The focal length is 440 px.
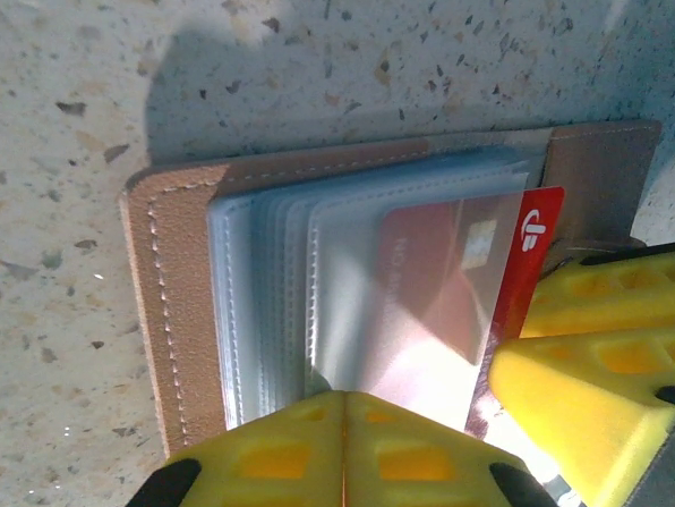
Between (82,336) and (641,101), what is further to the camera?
(641,101)

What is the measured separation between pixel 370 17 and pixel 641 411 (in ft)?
0.290

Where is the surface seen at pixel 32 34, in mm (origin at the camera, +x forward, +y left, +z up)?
(53, 37, 26)

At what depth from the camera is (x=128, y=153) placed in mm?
64

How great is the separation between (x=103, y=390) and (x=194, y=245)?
0.108ft

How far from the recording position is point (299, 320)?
0.076m

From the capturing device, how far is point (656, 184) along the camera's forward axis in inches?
6.58

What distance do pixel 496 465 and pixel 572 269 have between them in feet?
0.294

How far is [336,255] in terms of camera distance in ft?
0.243

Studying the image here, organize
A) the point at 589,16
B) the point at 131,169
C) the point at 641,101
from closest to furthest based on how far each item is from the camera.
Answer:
the point at 131,169 → the point at 589,16 → the point at 641,101

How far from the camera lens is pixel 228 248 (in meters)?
0.071

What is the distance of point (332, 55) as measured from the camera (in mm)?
74

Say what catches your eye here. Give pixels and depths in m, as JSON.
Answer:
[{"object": "card holder", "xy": [168, 288], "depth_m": 0.070}]

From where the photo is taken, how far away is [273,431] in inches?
2.82

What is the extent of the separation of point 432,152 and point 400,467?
6.1 cm

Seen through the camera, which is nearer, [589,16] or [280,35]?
[280,35]

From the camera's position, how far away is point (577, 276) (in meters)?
0.128

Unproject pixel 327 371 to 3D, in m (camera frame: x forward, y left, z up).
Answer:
(0.085, 0.002, -0.023)
